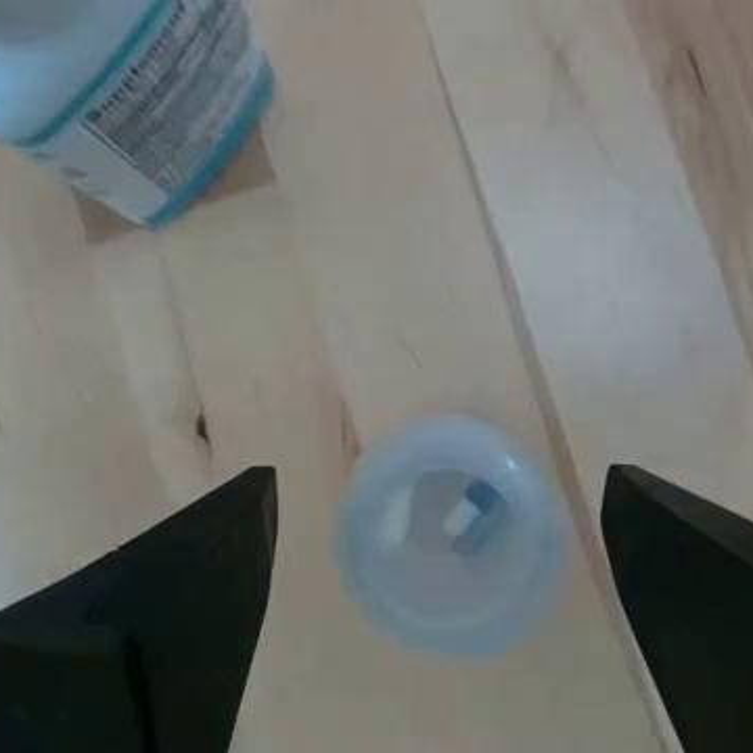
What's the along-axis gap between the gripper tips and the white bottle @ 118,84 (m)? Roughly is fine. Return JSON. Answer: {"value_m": 0.02}
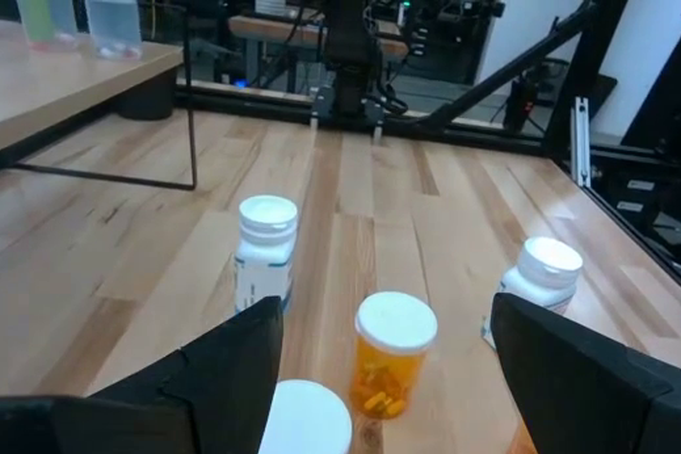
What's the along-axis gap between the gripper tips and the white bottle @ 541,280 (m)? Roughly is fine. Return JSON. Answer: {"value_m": 0.16}
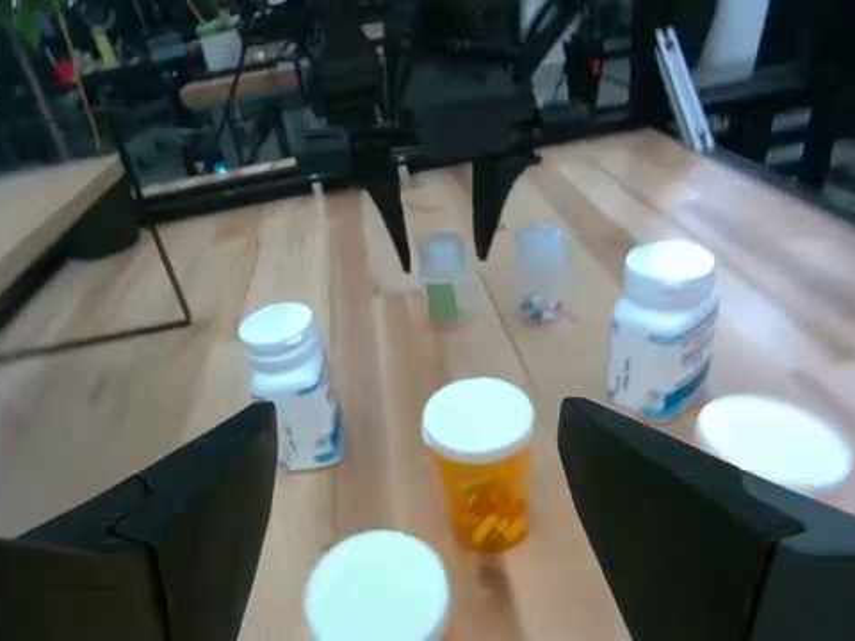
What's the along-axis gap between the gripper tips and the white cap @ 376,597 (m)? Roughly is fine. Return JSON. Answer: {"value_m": 0.04}
